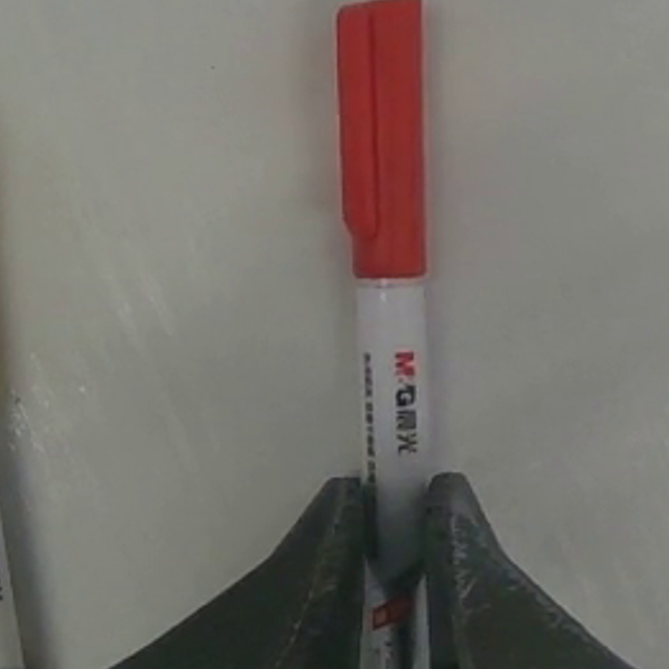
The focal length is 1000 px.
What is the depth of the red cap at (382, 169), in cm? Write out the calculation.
Real size ≈ 3.8 cm
Endpoints: (378, 1), (385, 277)
Size in pixels = √((385 - 378)² + (277 - 1)²) = 276 px
Distance = focal length · real size / size in pixels = 1000 · 3.8 / 276 = 13.8 cm
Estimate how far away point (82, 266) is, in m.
0.140
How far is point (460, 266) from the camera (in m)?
0.154
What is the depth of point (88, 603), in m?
0.143
